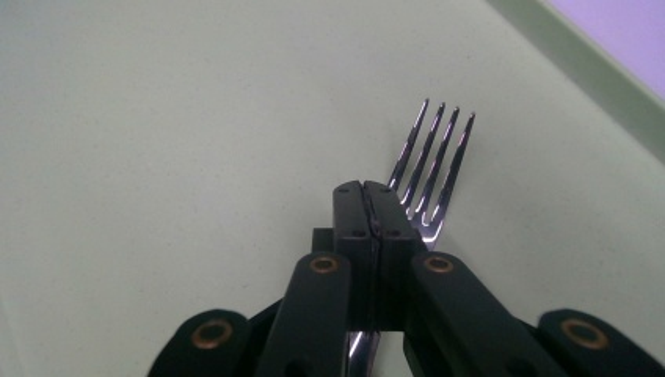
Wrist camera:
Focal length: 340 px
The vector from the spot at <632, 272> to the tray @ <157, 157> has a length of 192 millimeters.
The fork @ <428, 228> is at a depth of 131 millimeters.
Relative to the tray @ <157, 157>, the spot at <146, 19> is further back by 25 millimeters.
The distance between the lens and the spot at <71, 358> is 132 millimeters.
